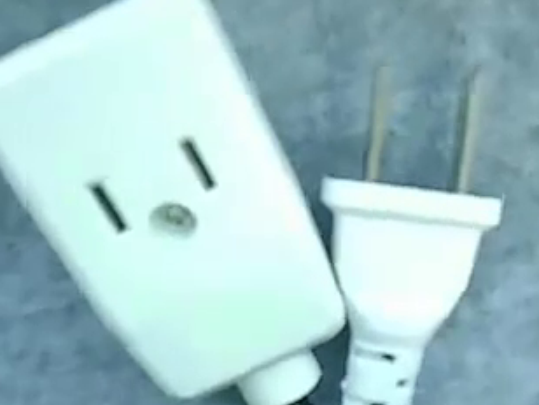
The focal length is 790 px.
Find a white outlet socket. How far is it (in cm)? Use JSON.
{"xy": [151, 186], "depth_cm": 9.9}
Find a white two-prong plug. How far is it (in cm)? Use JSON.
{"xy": [408, 258], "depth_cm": 10.5}
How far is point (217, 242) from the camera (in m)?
0.102
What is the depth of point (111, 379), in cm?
12.5
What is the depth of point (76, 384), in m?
0.126
